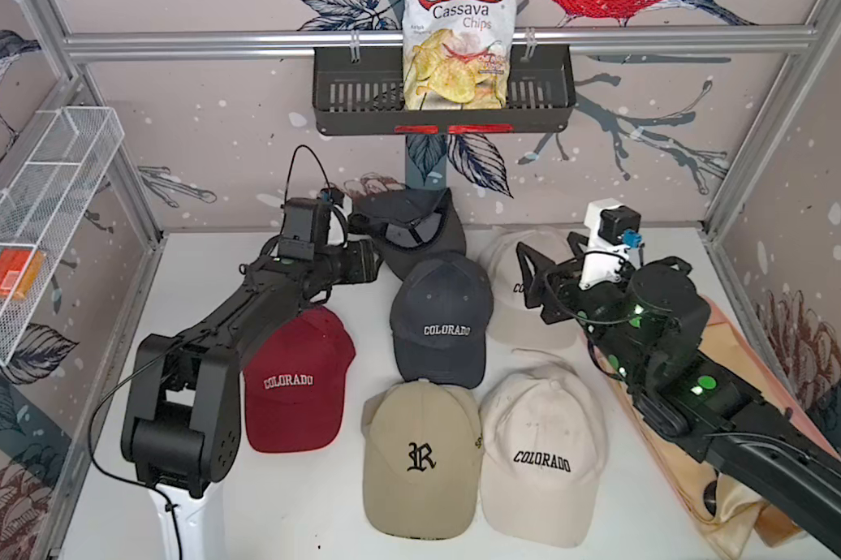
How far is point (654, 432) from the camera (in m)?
0.55
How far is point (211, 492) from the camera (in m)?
0.56
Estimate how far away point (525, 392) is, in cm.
87.7
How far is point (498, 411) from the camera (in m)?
0.91
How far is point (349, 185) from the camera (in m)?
1.21
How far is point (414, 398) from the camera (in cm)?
88.9
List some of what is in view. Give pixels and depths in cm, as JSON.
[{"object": "khaki baseball cap", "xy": [422, 439], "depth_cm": 85.8}, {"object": "cream Colorado baseball cap", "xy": [545, 440], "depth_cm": 86.2}]
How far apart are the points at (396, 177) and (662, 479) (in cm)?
72.3
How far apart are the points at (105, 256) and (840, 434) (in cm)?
129.8
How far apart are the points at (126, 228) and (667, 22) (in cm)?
107.1
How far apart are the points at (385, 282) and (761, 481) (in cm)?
73.5
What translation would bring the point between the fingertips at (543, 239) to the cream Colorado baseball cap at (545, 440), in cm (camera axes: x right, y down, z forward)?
3.7, 28.3, 14.3
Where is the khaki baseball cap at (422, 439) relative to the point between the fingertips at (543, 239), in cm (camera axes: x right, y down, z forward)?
-14.3, 28.1, 13.9
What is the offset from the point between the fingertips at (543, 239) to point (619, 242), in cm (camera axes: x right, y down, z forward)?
4.3, 1.1, -13.8
